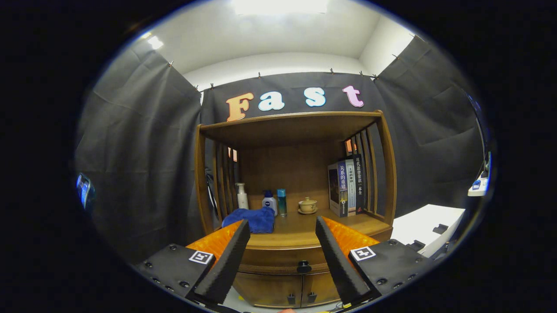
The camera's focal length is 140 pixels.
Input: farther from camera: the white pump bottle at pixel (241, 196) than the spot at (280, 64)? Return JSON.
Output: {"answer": false}
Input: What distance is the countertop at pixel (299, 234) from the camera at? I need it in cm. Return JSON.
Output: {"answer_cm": 40.2}
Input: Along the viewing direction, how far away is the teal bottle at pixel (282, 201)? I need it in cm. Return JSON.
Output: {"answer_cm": 62.5}
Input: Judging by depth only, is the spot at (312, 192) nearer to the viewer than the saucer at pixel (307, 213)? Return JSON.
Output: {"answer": false}
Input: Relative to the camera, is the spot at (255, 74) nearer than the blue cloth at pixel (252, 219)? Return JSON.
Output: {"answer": false}
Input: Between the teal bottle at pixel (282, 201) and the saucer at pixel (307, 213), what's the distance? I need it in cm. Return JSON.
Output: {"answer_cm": 13.8}
